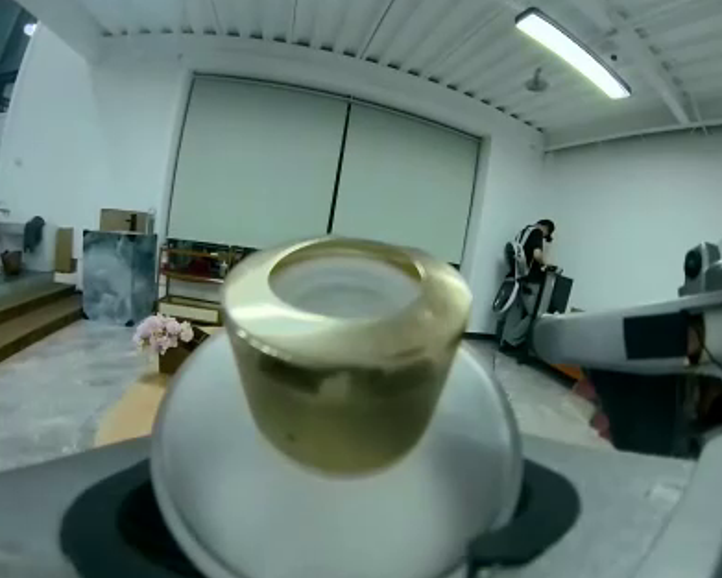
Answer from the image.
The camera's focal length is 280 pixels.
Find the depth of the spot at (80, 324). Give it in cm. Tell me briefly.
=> In this image, the depth of the spot at (80, 324) is roughly 158 centimeters.
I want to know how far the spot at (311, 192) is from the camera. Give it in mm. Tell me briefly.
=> The distance between the lens and the spot at (311, 192) is 2720 millimeters.
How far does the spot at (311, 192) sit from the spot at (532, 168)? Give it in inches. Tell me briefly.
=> Measured point to point, the spot at (532, 168) and the spot at (311, 192) are 111 inches apart.
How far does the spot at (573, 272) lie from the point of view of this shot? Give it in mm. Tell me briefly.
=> Looking through the camera, the spot at (573, 272) is about 2957 millimeters away.
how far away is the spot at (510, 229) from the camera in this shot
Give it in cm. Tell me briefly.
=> The spot at (510, 229) sits 327 centimeters from the camera.
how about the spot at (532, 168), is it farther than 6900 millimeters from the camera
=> No.
